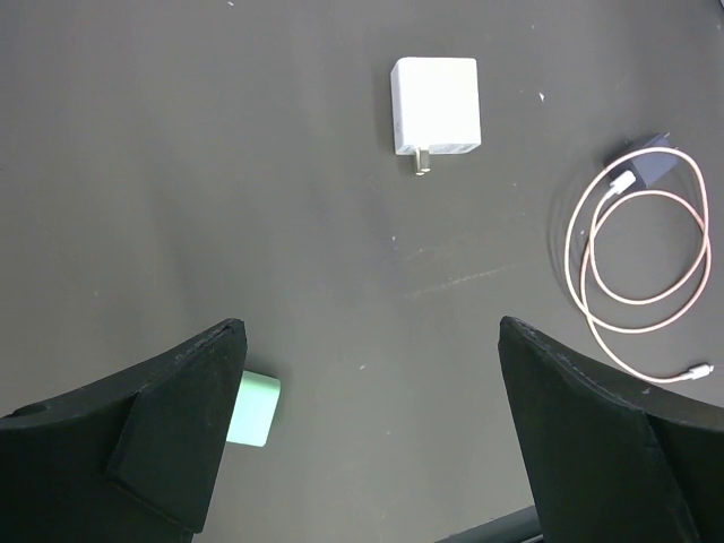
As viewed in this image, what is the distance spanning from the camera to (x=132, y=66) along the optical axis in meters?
0.279

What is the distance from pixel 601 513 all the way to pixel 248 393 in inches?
8.87

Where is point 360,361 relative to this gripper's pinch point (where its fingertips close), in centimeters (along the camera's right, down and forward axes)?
(-0.6, 4.3, 16.1)

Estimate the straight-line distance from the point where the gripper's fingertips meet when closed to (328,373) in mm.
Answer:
168

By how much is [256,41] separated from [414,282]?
0.195 meters

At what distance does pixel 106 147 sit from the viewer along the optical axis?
278mm

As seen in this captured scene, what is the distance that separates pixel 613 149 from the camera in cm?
34.0

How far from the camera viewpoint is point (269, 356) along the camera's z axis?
0.300m

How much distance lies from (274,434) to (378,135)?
0.219m

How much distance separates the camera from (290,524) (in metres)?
0.306

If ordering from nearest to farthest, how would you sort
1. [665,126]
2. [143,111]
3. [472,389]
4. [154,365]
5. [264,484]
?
[154,365], [143,111], [264,484], [472,389], [665,126]

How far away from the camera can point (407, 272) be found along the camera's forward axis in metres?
0.315

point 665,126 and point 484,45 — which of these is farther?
point 665,126

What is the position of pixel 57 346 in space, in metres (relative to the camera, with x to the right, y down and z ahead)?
(-0.197, 0.047, 0.277)

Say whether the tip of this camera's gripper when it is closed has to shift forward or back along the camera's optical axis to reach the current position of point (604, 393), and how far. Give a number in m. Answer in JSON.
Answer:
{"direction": "back", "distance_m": 0.066}

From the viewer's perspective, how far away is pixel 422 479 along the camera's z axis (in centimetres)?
32.1

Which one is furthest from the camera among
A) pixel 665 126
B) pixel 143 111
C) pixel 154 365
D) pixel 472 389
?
pixel 665 126

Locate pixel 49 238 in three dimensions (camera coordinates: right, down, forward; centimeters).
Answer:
(-20.0, -2.1, 27.4)

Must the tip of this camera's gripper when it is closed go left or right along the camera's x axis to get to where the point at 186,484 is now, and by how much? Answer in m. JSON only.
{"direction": "left", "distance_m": 0.044}

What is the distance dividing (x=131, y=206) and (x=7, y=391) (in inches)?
5.45

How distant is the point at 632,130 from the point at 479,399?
24.1 centimetres

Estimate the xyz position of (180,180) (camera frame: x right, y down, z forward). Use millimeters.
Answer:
(-122, -60, 286)

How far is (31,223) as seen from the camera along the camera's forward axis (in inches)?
10.71

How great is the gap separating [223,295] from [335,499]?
0.163m

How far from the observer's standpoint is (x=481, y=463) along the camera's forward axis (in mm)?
329

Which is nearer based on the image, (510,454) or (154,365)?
(154,365)
